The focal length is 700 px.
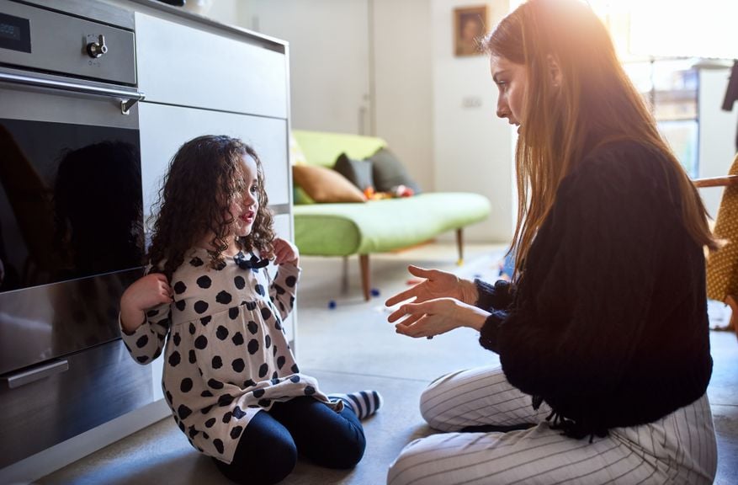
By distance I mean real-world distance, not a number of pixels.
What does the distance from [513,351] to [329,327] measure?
72.4 inches

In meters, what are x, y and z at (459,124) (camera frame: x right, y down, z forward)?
(0.73, -0.96, 5.71)

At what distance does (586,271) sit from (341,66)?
212 inches

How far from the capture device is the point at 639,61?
4.15m

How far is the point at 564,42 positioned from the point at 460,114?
4768 mm

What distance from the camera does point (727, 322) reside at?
2.70 m

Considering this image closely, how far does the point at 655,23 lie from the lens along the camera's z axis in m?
2.42

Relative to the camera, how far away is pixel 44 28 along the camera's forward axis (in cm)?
127

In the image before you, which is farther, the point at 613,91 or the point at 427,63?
the point at 427,63

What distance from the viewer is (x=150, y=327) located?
55.1 inches

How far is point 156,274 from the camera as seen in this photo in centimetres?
136

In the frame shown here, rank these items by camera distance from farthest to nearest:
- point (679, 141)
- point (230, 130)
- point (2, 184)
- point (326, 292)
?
1. point (679, 141)
2. point (326, 292)
3. point (230, 130)
4. point (2, 184)

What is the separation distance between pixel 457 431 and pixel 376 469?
251 mm

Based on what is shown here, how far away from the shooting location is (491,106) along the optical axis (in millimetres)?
5605

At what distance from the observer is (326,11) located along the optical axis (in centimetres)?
603

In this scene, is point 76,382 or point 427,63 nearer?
point 76,382

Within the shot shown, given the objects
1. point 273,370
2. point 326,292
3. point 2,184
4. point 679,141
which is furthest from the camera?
point 679,141

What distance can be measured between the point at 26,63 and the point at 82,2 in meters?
0.20

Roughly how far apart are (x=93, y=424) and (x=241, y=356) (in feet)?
1.19

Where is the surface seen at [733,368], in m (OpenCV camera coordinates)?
(1.08, 0.37, 2.08)

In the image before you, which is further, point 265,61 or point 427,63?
point 427,63

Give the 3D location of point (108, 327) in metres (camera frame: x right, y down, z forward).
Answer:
(-0.54, 0.18, 1.46)

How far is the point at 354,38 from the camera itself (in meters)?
5.98
